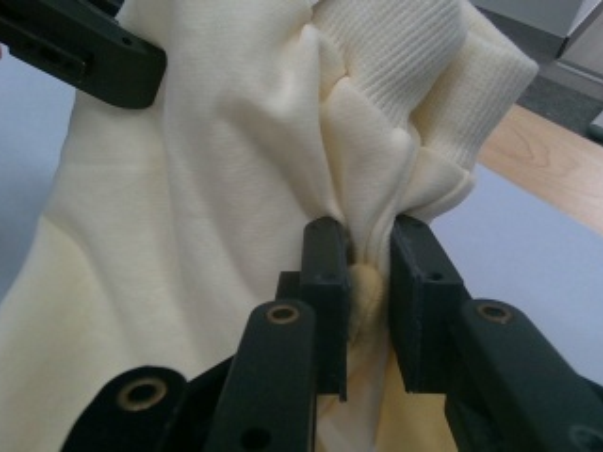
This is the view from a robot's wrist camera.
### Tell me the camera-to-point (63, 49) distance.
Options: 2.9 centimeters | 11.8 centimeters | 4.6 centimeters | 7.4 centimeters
11.8 centimeters

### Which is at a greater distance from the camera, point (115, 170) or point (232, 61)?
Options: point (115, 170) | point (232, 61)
point (115, 170)

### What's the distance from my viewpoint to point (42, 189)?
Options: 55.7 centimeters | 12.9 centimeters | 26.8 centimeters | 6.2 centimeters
26.8 centimeters

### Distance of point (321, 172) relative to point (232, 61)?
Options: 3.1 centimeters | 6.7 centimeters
3.1 centimeters

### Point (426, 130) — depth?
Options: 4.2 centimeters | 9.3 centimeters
9.3 centimeters

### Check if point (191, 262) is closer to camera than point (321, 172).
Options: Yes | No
No

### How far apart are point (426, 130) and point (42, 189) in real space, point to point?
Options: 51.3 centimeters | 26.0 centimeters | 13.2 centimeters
26.0 centimeters

